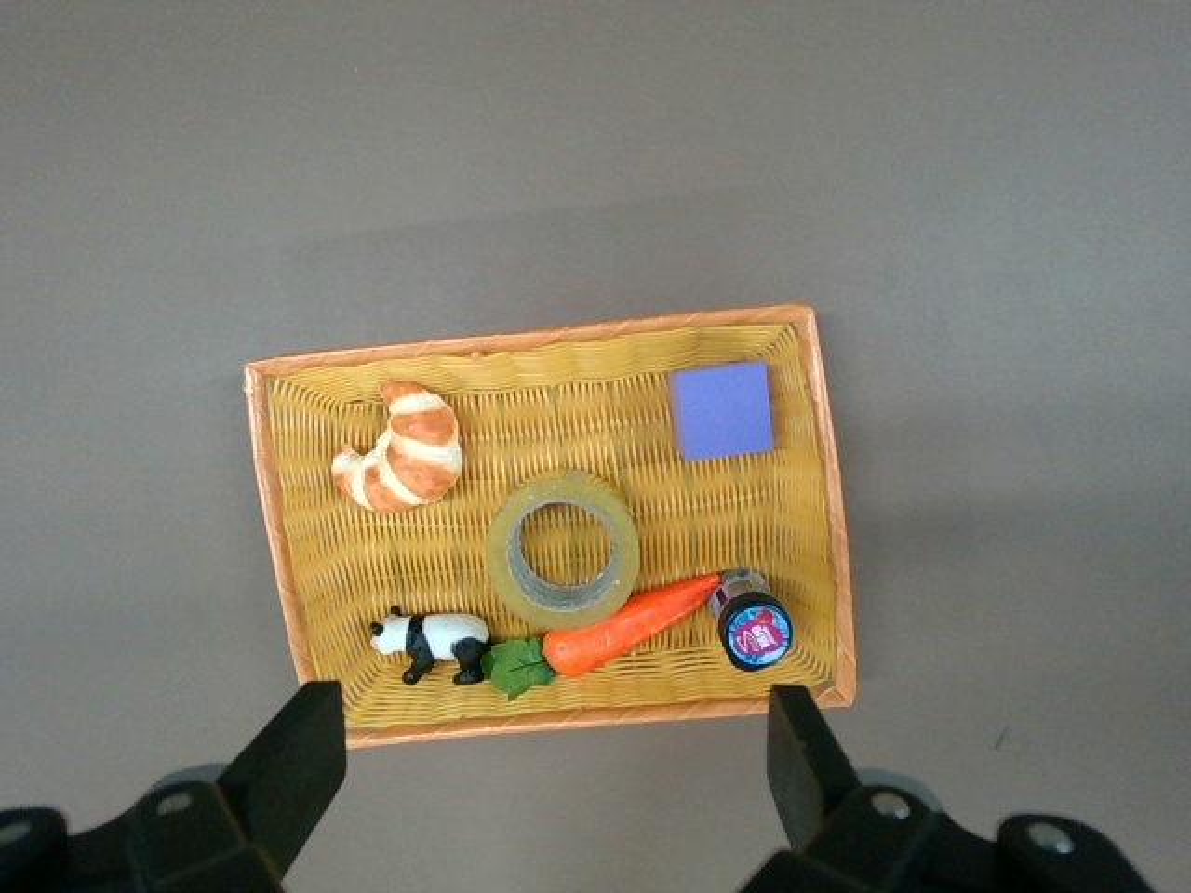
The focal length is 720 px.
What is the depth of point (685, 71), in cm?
53.2
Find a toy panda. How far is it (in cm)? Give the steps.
Position in the image: (428, 637)
Opposite edges: (373, 642), (482, 653)
Size in pixels = √((482 - 373)² + (653 - 642)²) = 110 px
True size ≈ 8.4 cm
Distance from the camera = focal length · true size / size in pixels = 720 · 8.4 / 110 = 55.0 cm
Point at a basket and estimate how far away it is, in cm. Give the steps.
Position in the image: (561, 399)
Opposite edges: (272, 559), (842, 502)
Size in pixels = √((842 - 272)² + (559 - 502)²) = 573 px
True size ≈ 39.8 cm
Distance from the camera = focal length · true size / size in pixels = 720 · 39.8 / 573 = 50.0 cm
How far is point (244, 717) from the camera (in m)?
0.585
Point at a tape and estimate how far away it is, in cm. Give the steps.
Position in the image: (551, 605)
Opposite edges: (563, 471), (563, 627)
Size in pixels = 627 - 471 = 156 px
True size ≈ 11.3 cm
Distance from the camera = focal length · true size / size in pixels = 720 · 11.3 / 156 = 52.2 cm
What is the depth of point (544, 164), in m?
0.540
